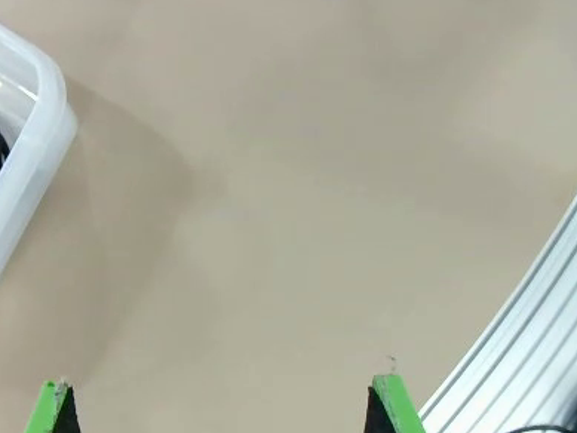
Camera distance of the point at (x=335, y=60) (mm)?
427 mm.
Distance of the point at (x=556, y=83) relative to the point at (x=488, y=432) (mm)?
396 mm.
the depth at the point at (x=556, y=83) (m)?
0.440 m.
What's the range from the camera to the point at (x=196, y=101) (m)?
0.419 m.
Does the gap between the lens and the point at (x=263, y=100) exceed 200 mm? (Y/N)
Y.
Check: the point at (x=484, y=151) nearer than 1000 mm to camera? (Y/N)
Y.
